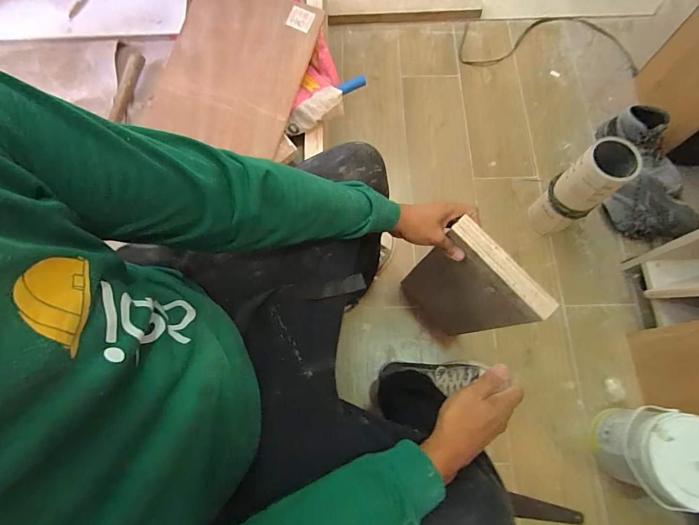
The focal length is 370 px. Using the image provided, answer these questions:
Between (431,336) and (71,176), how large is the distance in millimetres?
897

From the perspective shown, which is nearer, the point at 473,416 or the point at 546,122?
the point at 473,416

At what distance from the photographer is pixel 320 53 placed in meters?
0.717

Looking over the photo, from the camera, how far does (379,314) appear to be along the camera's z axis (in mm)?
1025

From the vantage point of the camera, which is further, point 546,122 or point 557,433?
point 546,122

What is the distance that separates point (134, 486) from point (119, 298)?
13.7 cm

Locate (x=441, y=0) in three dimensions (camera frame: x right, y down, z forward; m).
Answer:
(0.331, -0.944, 1.323)

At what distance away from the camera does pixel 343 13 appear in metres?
1.331

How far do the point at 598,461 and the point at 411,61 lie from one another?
4.337ft

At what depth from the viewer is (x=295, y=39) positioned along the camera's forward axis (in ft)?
2.266

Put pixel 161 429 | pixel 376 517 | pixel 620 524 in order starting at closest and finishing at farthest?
pixel 161 429 < pixel 376 517 < pixel 620 524

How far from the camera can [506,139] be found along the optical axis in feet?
3.991

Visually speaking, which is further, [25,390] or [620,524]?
[620,524]

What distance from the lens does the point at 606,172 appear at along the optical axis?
0.834m

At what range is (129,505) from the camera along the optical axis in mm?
246

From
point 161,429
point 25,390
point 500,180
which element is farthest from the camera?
point 500,180

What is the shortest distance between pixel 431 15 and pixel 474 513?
4.919 ft

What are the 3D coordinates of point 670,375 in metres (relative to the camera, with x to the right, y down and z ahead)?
(0.760, 0.268, 0.869)

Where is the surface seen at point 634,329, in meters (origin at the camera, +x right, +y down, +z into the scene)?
(0.789, 0.185, 1.016)

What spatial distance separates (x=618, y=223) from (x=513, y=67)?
2.151 feet

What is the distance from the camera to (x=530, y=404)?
0.957 meters

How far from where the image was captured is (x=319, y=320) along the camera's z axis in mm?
517

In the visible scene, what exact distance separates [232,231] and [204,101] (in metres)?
0.430
